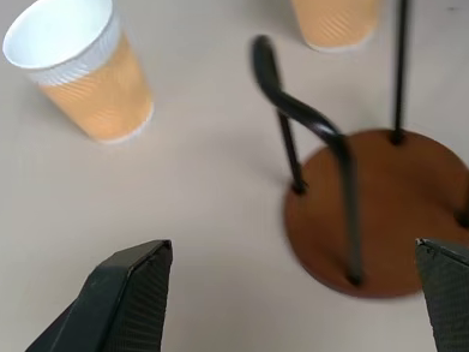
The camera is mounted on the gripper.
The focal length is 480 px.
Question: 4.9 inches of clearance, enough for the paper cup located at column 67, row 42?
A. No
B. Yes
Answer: B.

